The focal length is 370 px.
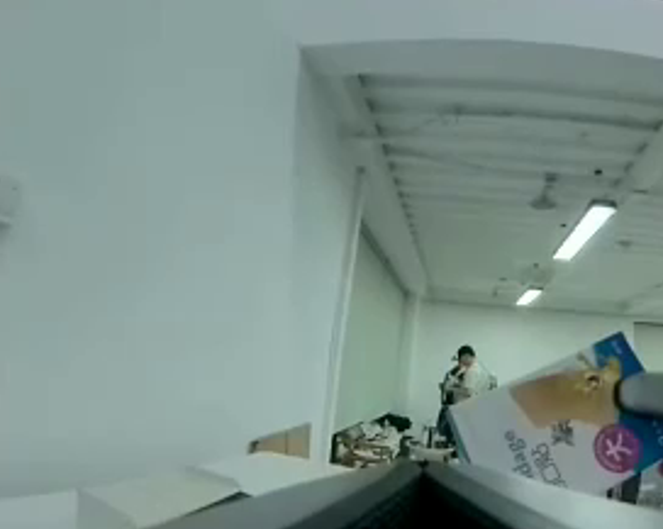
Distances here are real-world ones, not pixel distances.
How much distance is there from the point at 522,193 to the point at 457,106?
4.014 feet

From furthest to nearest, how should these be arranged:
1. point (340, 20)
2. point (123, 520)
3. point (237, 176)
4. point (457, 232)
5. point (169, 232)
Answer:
point (457, 232)
point (340, 20)
point (237, 176)
point (169, 232)
point (123, 520)

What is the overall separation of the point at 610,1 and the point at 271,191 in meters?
1.782

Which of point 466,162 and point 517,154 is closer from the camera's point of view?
point 517,154

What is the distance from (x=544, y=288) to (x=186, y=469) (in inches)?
214.15

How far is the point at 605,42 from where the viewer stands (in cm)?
113.1

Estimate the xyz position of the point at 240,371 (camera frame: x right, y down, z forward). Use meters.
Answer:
(-0.352, 0.400, 1.377)

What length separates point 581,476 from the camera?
0.165 metres

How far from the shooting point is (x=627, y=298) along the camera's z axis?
4726 mm

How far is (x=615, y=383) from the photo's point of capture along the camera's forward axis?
0.574ft

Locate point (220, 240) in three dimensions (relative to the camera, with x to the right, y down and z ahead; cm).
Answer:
(-37.0, -8.1, 124.1)

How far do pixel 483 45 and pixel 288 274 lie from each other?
1.338 m

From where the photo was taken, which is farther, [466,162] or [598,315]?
[598,315]

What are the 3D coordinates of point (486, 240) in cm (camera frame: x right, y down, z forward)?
(175.7, -29.5, 394.2)

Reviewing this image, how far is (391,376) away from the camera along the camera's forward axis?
5.359 m

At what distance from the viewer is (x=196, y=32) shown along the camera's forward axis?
0.998 m

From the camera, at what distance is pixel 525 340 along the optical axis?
554.6cm

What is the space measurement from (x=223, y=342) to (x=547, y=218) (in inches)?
124.90

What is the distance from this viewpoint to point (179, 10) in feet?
3.006

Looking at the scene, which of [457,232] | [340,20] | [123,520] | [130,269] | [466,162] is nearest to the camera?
[123,520]

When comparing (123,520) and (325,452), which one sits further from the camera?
(325,452)

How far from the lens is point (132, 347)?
35.56 inches

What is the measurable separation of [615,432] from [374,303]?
4.075 metres
